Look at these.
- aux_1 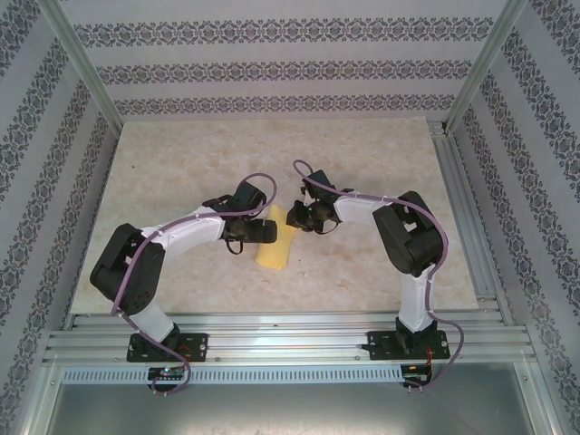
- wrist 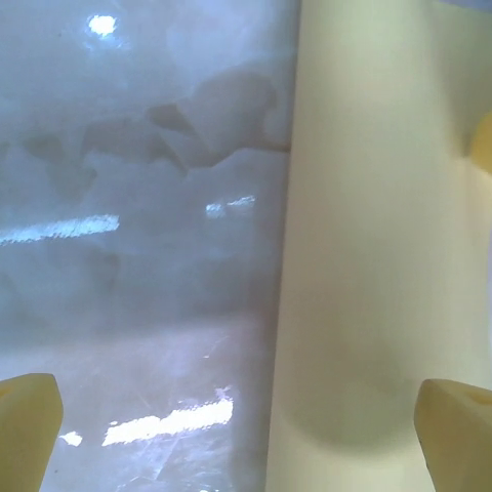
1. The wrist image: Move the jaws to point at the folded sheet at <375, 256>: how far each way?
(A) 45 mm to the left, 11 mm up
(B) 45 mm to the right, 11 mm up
B
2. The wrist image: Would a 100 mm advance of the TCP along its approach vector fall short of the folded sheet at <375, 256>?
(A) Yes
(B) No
B
